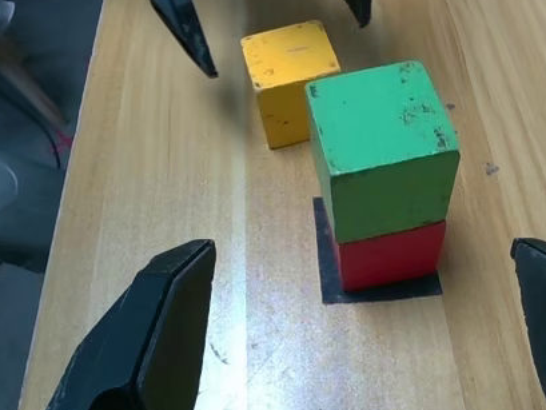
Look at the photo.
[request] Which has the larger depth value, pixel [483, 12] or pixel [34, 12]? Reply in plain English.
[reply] Of pixel [483, 12] and pixel [34, 12], the one farther from the camera is pixel [34, 12].
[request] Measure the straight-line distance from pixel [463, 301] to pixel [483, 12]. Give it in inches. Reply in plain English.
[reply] A string stretched from pixel [463, 301] to pixel [483, 12] would measure 7.2 inches.
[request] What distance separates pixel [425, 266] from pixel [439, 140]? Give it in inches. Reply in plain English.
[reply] The real-world distance between pixel [425, 266] and pixel [439, 140] is approximately 2.7 inches.
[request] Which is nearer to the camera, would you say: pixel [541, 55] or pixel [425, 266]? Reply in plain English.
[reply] Between pixel [541, 55] and pixel [425, 266], the one more in the foreground is pixel [425, 266].
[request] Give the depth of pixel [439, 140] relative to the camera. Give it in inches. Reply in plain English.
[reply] From the viewpoint of this photo, pixel [439, 140] is 6.1 inches away.
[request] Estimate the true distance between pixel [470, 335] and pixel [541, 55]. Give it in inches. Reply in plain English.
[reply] Straight-line distance, pixel [470, 335] to pixel [541, 55]: 6.5 inches.
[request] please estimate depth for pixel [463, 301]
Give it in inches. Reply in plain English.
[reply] The distance from the camera to pixel [463, 301] comes out to 8.0 inches.
